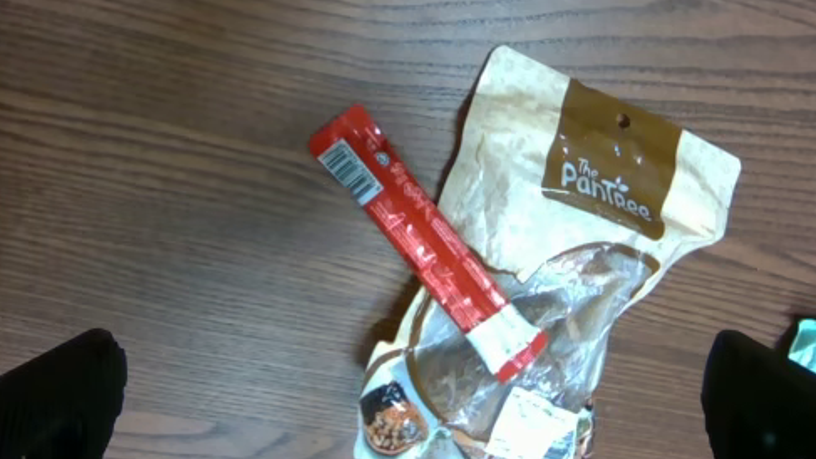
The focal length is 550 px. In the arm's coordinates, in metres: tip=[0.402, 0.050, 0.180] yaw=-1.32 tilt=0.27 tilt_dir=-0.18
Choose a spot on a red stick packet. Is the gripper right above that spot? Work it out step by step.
Red stick packet: at (349, 144)
Going straight down, the gripper lands at: (362, 161)
Gap right in the picture ≈ -0.007 m
Gap up in the picture ≈ 0.008 m
Picture right, in the arm's axes = (cos(yaw), sin(yaw)) = (cos(-1.32), sin(-1.32)) = (0.248, -0.969)
Picture up, in the arm's axes = (-sin(yaw), cos(yaw)) = (0.969, 0.248)
Move = gap right × picture right + gap up × picture up = -0.007 × (0.248, -0.969) + 0.008 × (0.969, 0.248) = (0.006, 0.009) m
Goal = tip + move = (0.402, 0.050) + (0.006, 0.009) = (0.408, 0.059) m
Distance to move = √(0.006² + 0.009²) = 0.011 m
Lined up (within 0.02 m)? 0.011 < 0.02, so yes
